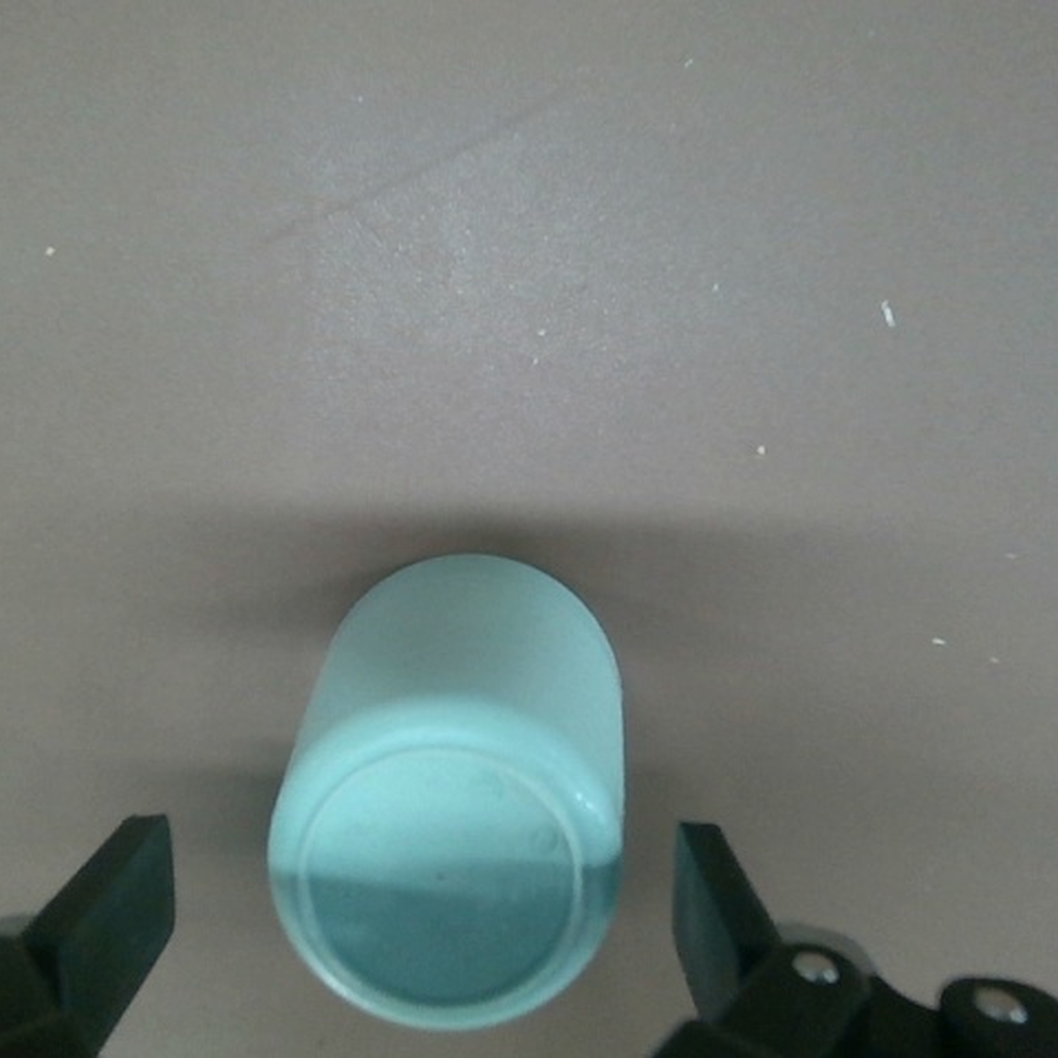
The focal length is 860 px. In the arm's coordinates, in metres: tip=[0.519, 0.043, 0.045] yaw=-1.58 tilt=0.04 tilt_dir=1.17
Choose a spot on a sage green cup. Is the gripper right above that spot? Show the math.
Sage green cup: at (450, 781)
Going straight down, the gripper lands at: (431, 842)
Error right in the image ~ 0.006 m
Error up in the image ~ 0.026 m
Image right, in the arm's axes = (cos(yaw), sin(yaw)) = (cos(-1.58), sin(-1.58)) = (-0.009, -1.000)
Image up, in the arm's axes = (-sin(yaw), cos(yaw)) = (1.000, -0.009)
Move = error right * image right + error up * image up = 0.006 * (-0.009, -1.000) + 0.026 * (1.000, -0.009) = (0.026, -0.006) m
New position = tip + move = (0.519, 0.043) + (0.026, -0.006) = (0.545, 0.037) m
Length of the move = sqrt(0.026**2 + (-0.006)**2) = 0.027 m
Lined up (within 0.02 m)? 0.027 >= 0.02, so no
